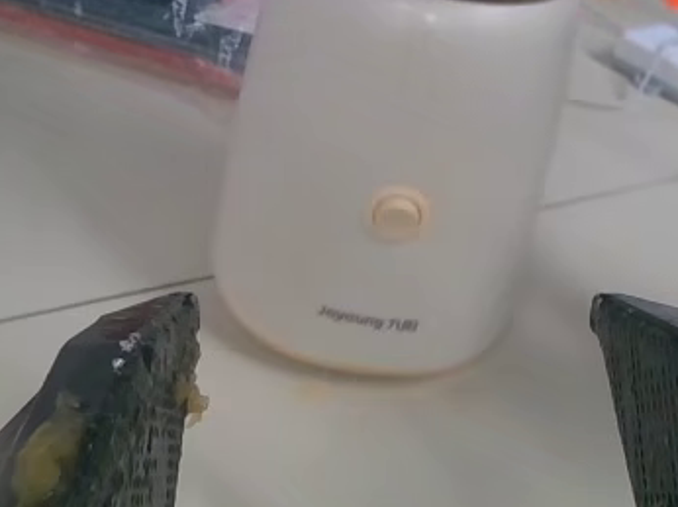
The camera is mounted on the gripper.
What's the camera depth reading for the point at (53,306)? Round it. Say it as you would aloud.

thirty-one centimetres

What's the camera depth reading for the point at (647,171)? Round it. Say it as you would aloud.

fifty centimetres

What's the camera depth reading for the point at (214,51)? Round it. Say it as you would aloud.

forty-five centimetres

